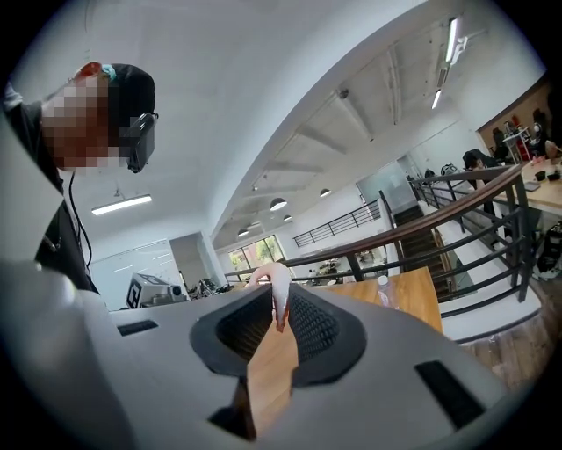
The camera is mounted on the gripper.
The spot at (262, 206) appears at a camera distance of 628.2 cm.
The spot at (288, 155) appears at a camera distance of 375.3 cm.
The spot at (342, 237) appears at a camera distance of 594.0 cm.
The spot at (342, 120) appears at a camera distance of 301.9 cm.
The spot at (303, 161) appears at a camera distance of 441.8 cm.
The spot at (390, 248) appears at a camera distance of 270.3 cm.
